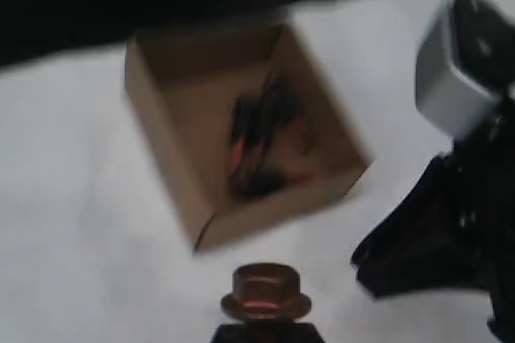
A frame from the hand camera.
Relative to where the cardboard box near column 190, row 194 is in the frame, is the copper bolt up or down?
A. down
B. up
A
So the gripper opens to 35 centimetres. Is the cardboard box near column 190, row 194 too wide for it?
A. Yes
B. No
B
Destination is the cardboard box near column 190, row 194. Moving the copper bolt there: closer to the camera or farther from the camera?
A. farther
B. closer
A
